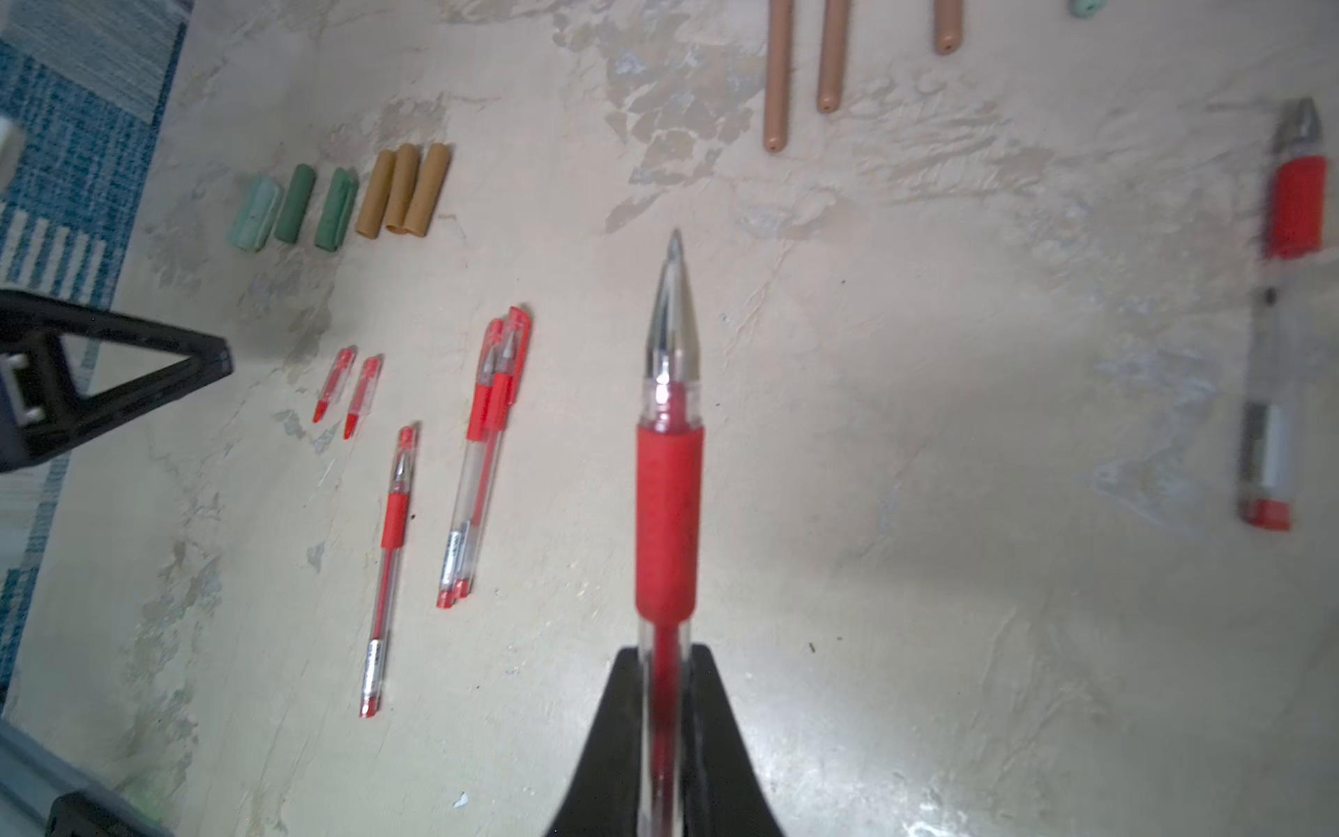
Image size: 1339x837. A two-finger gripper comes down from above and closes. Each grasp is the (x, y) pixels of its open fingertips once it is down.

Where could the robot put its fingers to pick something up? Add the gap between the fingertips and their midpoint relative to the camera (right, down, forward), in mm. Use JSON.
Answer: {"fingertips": [[328, 271], [354, 158]], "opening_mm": 86, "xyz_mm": [-238, -138, 350]}

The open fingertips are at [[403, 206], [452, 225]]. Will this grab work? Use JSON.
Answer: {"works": false, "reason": "blocked"}

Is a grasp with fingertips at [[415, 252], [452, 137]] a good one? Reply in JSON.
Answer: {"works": true}

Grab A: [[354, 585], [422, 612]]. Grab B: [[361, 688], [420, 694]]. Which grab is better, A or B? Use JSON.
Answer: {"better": "A", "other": "off_balance"}

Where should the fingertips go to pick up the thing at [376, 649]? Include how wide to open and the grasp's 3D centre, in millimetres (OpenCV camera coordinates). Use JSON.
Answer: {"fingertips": [[372, 537], [428, 535]], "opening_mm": 45, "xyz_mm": [-154, 68, 276]}

